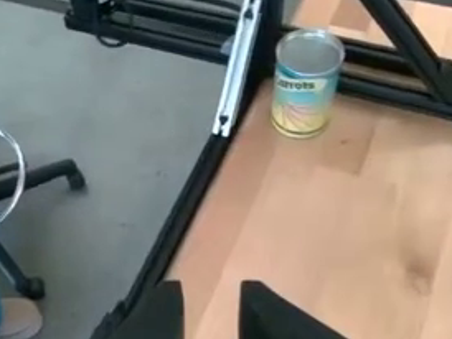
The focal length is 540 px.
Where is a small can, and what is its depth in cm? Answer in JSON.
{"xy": [310, 53], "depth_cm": 55.7}
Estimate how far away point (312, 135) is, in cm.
61.0
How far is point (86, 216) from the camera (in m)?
1.58
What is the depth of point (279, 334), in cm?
8.0
